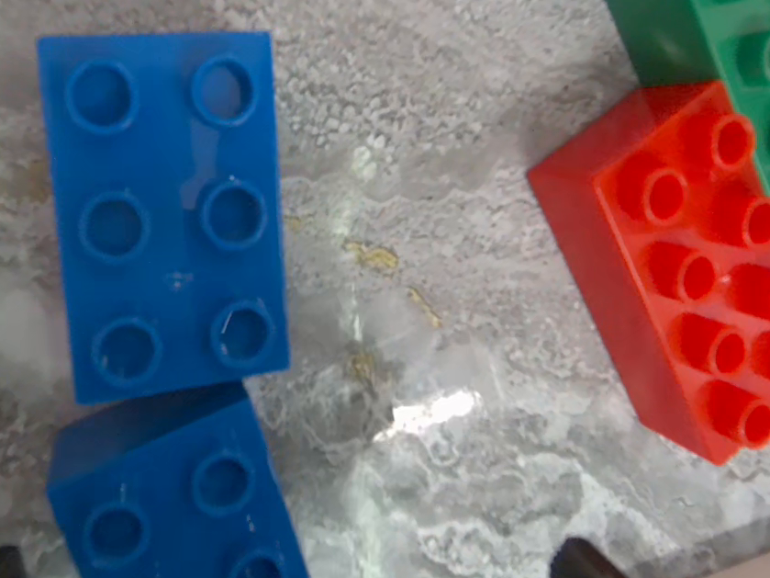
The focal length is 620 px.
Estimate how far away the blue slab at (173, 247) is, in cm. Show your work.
Physical size ≈ 4.7 cm
Opposite edges: (152, 36), (187, 387)
Size in pixels = √((187 - 152)² + (387 - 36)²) = 353 px
Depth = focal length · physical size / size in pixels = 620 · 4.7 / 353 = 8.3 cm
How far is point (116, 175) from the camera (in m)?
0.08
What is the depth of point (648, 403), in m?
0.13
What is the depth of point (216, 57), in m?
0.08
